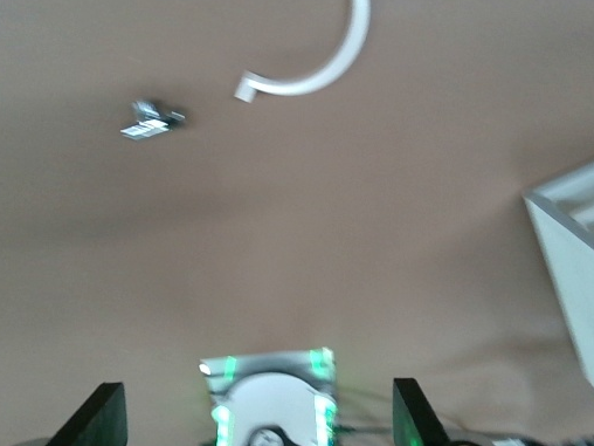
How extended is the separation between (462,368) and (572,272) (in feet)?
0.793

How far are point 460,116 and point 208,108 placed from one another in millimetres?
282

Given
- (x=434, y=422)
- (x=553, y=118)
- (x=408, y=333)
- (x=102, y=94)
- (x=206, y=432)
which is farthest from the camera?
(x=206, y=432)

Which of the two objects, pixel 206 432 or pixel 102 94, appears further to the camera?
pixel 206 432

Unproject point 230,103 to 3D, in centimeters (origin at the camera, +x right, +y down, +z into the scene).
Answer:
(-7.2, -13.0, 49.3)

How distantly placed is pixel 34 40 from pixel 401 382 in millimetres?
494

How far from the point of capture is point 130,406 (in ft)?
2.319

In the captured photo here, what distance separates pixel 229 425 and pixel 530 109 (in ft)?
1.877

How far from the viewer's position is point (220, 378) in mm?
685

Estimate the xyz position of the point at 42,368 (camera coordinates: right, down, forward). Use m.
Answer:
(-0.378, 0.215, 0.664)

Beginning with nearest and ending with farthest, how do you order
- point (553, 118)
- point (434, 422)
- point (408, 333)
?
point (434, 422) < point (553, 118) < point (408, 333)

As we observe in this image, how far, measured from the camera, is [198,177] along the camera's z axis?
53.2 centimetres

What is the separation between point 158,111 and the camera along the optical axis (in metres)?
0.487

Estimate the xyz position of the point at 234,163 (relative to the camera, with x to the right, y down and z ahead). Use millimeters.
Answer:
(-73, -69, 526)

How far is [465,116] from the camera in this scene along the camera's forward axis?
51.1cm

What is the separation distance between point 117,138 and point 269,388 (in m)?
0.407

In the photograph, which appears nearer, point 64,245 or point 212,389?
point 64,245

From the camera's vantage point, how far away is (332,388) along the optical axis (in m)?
0.704

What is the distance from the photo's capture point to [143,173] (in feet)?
1.728

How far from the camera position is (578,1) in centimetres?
46.1

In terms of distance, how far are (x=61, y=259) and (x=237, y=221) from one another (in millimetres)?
235

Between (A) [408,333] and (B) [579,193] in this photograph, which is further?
(A) [408,333]

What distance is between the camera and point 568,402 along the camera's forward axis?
0.743 meters
